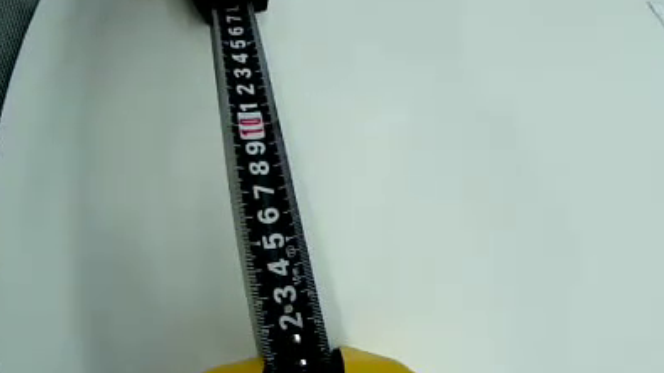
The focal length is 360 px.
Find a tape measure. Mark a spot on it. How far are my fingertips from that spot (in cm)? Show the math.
Where the fingertips would meet: at (316, 351), depth ≈ 12.5 cm
Tape measure: at (279, 284), depth ≈ 12.3 cm
Forward = object depth - fingertip depth = 12.3 - 12.5 = -0.2 cm
Right of the fingertips ≈ -1.3 cm
Down from the fingertips ≈ -2.8 cm
Total distance = √(forward² + right² + down²) = √((-0.2)² + (-1.3)² + (-2.8)²) = 3.1 cm
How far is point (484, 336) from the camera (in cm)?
12.4
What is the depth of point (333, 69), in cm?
16.7
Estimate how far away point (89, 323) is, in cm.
13.3
